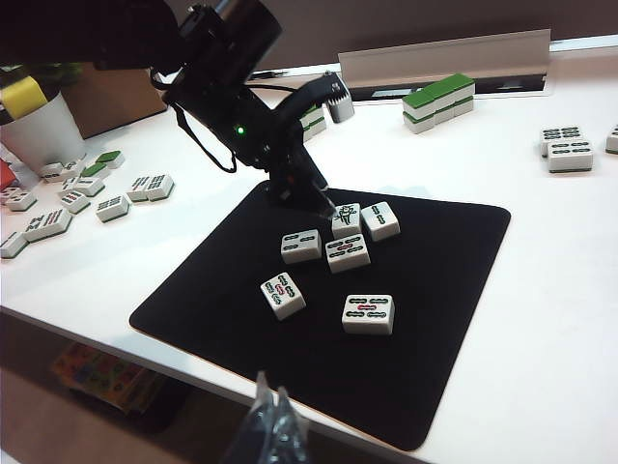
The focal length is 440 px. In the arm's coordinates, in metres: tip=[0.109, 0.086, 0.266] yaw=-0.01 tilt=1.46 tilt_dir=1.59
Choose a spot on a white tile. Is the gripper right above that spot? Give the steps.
White tile: pixel (284, 297)
Spot straight below the gripper: below the picture
Error right in the picture ≈ -0.090 m
Error up in the picture ≈ 0.255 m
Picture right, in the arm's axes = (cos(yaw), sin(yaw)) = (cos(-0.01), sin(-0.01)) = (1.000, -0.010)
Picture up, in the arm's axes = (-sin(yaw), cos(yaw)) = (0.010, 1.000)
Move = error right * picture right + error up * picture up = -0.090 * (1.000, -0.010) + 0.255 * (0.010, 1.000) = (-0.087, 0.256) m
Target = tip + move = (0.109, 0.086) + (-0.087, 0.256) = (0.022, 0.342) m
Distance to move = sqrt((-0.087)^2 + 0.256^2) = 0.270 m
Lined up (within 0.02 m)? 0.270 >= 0.02, so no
